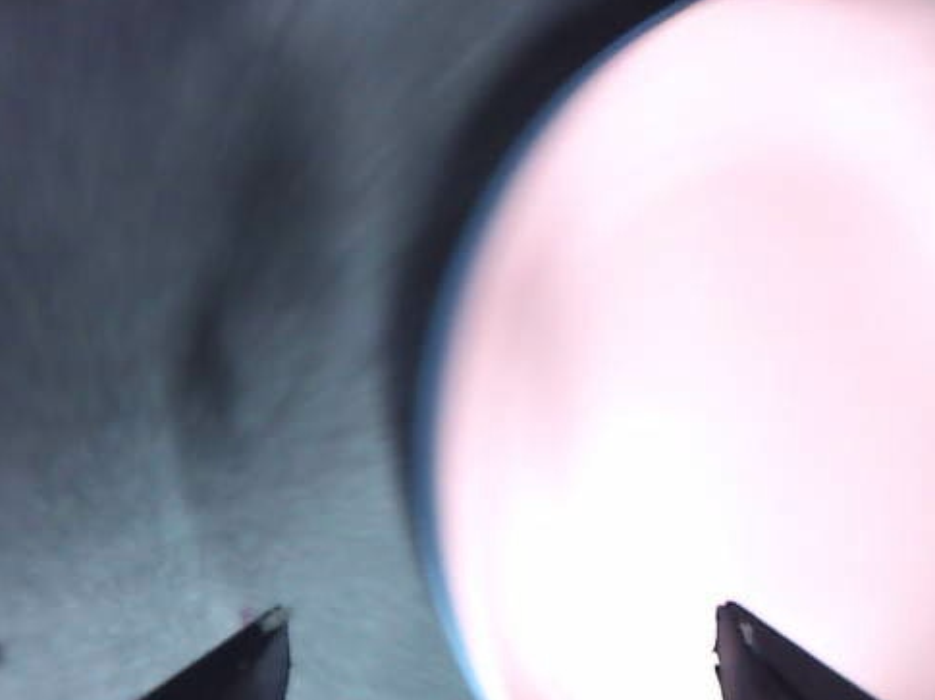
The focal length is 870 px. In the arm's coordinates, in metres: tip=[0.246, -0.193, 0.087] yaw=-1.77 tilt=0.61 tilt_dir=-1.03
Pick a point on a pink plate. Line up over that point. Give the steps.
Pink plate: at (766, 340)
Going straight down, the gripper lands at: (365, 577)
Gap right in the image ≈ 0.101 m
Gap up in the image ≈ 0.053 m
Image right, in the arm's axes = (cos(yaw), sin(yaw)) = (cos(-1.77), sin(-1.77)) = (-0.198, -0.980)
Image up, in the arm's axes = (-sin(yaw), cos(yaw)) = (0.980, -0.198)
Move = gap right × image right + gap up × image up = 0.101 × (-0.198, -0.980) + 0.053 × (0.980, -0.198) = (0.032, -0.109) m
Target = tip + move = (0.246, -0.193) + (0.032, -0.109) = (0.278, -0.302) m
Distance to move = √(0.032² + (-0.109)²) = 0.114 m
Lined up already (within 0.02 m)? 0.114 ≥ 0.02, so no
